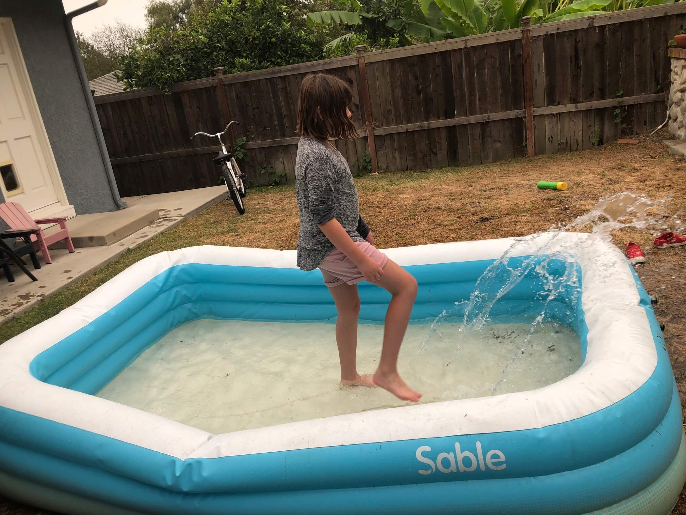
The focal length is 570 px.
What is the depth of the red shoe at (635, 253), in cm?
400.0
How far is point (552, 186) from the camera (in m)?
6.31
